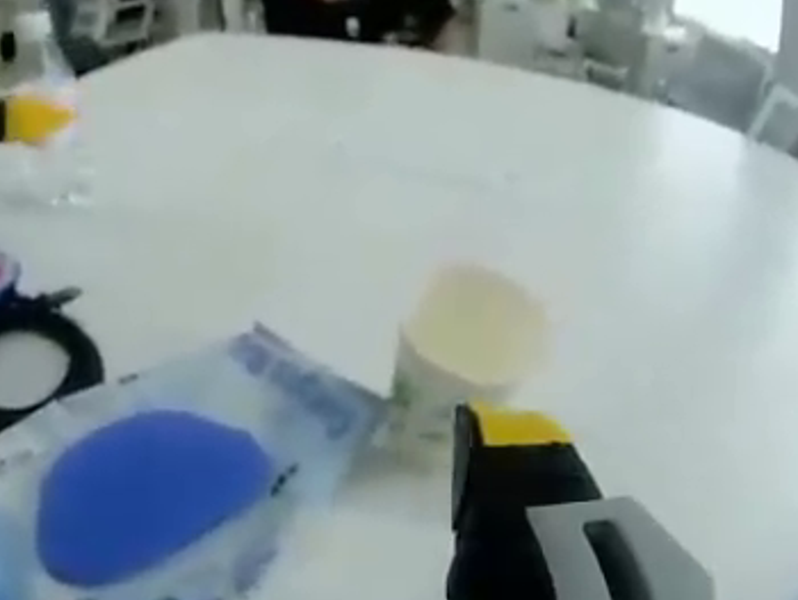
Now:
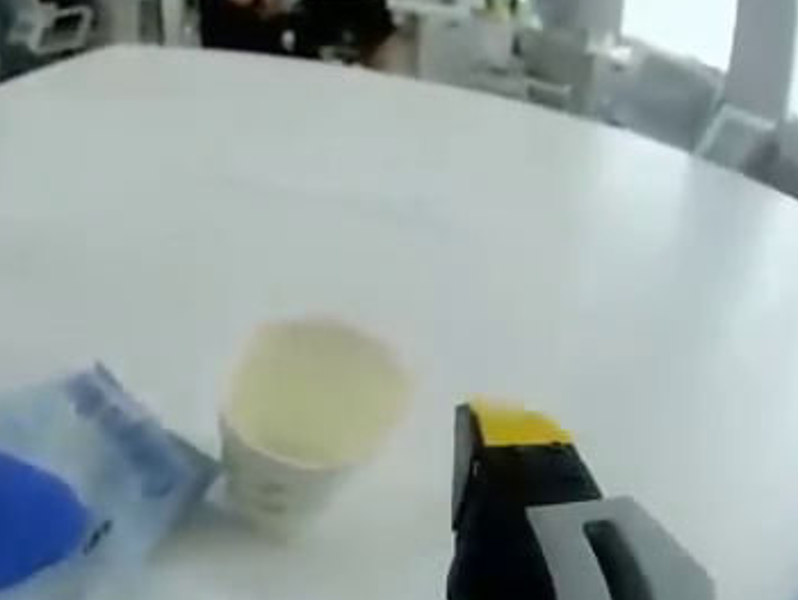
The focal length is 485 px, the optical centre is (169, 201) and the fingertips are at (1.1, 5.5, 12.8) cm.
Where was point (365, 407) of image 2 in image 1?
[518, 339]
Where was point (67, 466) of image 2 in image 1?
[245, 419]
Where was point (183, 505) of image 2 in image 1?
[359, 443]
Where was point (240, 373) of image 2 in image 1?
[420, 311]
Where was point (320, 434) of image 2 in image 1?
[489, 360]
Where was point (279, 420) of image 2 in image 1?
[457, 350]
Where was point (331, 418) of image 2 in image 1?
[491, 353]
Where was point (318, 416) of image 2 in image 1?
[482, 350]
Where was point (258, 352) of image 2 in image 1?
[432, 293]
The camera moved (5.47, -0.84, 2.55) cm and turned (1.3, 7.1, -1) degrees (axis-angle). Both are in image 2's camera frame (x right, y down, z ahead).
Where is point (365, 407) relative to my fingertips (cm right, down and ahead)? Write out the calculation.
In image 1: (518, 339)
Lens distortion: too large to triangulate
Depth ≈ 14.3 cm
Right of the camera ≈ 6.6 cm
Down from the camera ≈ 6.9 cm
Offset = (right, down, depth) - fingertips = (6.6, 6.9, 14.3) - (1.1, 5.5, 12.8) = (5.5, 1.4, 1.5) cm
If I closed now, would that point be between the fingertips? no
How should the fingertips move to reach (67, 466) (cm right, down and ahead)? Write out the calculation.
In image 1: (245, 419)
Lens distortion: too large to triangulate
Depth ≈ 19.3 cm
Right of the camera ≈ -4.6 cm
Down from the camera ≈ 12.1 cm
Offset = (right, down, depth) - fingertips = (-4.6, 12.1, 19.3) - (1.1, 5.5, 12.8) = (-5.7, 6.6, 6.5) cm
If I closed now, would that point be between the fingertips? no
